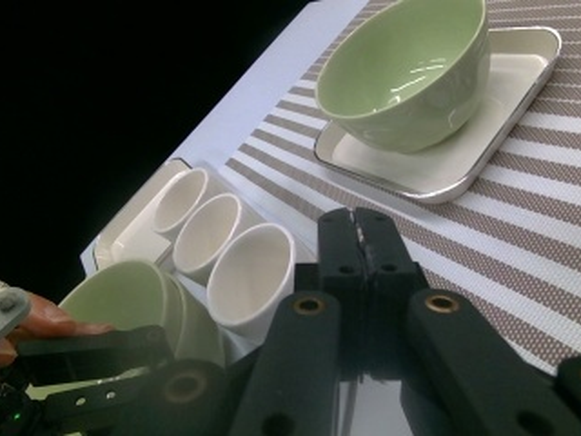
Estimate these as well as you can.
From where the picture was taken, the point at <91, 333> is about 0.166 m away.
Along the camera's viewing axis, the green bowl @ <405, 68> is 0.306 m out.
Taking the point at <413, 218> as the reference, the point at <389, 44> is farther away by 0.049 m.
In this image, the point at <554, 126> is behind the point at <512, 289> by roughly 0.036 m.
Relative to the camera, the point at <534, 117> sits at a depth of 0.239 m.
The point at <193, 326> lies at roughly 0.238 m from the camera.
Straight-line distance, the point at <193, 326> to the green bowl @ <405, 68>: 0.245 m.
